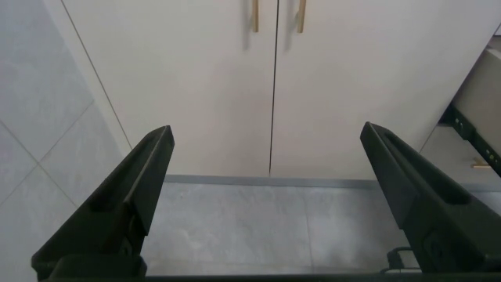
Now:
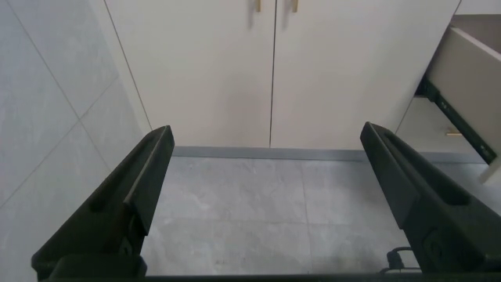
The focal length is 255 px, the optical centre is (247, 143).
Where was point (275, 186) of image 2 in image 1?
[276, 219]
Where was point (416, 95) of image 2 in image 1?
[441, 123]
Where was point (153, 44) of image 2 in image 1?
[130, 67]
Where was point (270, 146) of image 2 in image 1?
[270, 175]
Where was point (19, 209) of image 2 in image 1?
out of view
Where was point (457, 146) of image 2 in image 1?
[483, 177]
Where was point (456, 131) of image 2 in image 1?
[484, 163]
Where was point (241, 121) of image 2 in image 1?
[237, 151]
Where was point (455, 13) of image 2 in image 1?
[495, 33]
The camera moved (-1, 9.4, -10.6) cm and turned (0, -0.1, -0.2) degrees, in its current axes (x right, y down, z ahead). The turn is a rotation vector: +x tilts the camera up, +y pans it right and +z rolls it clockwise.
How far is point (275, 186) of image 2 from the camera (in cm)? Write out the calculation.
In image 1: (276, 219)
Lens distortion: small
Corrected for the turn = (276, 219) rotated by (0, 0.1, 0.2) degrees = (276, 219)
Disparity in y = 219 - 186 = 33 px
Pixels from centre = 219 - 143 = 76 px
Depth = (focal length * move down - pixels from centre * move ahead) / disparity = (255 * 9.4 - 76 * (-10.6)) / 33 = (2397 - (-805.6)) / 33 = 3202.6 / 33 = 97.0 cm
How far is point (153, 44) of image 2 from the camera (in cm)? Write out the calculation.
In image 1: (130, 67)
Lens distortion: small
Corrected for the turn = (130, 67) rotated by (0, 0.1, 0.2) degrees = (131, 67)
Disparity in y = 67 - 44 = 23 px
Pixels from centre = 67 - 143 = -76 px
Depth = (focal length * move down - pixels from centre * move ahead) / disparity = (255 * 9.4 - (-76) * (-10.6)) / 23 = (2397 - 805.6) / 23 = 1591.4 / 23 = 69.2 cm
